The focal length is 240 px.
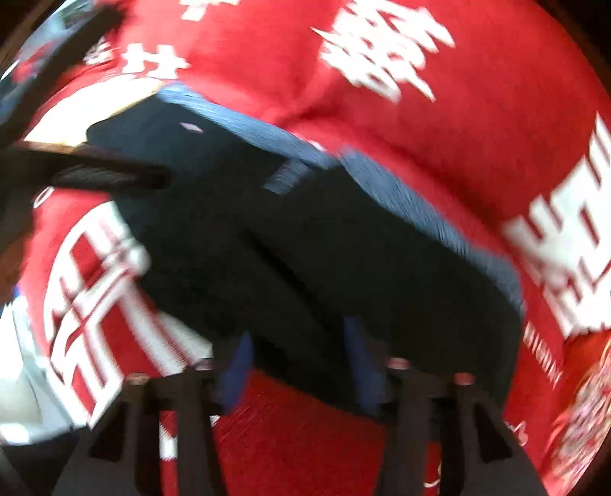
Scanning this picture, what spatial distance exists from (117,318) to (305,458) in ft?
0.65

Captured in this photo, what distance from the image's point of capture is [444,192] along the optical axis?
248 millimetres

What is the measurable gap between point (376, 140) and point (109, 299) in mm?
353

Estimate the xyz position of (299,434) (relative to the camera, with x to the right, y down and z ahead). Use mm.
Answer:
(0, 133, 140)

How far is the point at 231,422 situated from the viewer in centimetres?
13.7

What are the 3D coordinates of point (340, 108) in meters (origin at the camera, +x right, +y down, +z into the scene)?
(0.054, -0.199, 0.263)

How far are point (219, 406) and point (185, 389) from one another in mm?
12

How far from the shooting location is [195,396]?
0.06 meters

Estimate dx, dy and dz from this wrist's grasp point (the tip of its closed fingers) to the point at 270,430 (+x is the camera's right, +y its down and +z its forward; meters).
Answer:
(-0.023, 0.091, 0.010)

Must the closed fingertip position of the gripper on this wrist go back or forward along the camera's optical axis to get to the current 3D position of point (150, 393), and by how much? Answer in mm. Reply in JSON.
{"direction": "back", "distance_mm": 72}

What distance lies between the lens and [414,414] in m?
0.05

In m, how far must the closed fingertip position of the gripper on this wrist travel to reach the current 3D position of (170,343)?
0.11

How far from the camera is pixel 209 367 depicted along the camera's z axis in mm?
73

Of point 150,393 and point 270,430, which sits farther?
point 270,430

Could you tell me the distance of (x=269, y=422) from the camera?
0.14 metres

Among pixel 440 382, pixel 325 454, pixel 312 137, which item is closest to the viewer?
pixel 440 382

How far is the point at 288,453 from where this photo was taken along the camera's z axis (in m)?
0.13

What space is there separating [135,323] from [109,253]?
0.285ft

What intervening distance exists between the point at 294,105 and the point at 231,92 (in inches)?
5.03

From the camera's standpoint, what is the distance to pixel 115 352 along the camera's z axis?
0.476ft

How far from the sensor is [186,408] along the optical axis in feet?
0.17

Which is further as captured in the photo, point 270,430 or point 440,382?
point 270,430

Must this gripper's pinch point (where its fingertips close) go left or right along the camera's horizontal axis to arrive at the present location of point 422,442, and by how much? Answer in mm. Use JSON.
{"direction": "right", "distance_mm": 30}

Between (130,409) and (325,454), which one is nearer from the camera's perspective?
(130,409)

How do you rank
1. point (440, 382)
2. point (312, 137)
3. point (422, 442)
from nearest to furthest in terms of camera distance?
1. point (422, 442)
2. point (440, 382)
3. point (312, 137)

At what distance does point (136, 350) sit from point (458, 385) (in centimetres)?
21.5

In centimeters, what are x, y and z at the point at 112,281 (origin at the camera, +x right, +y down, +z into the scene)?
(-18.1, 2.2, 17.3)
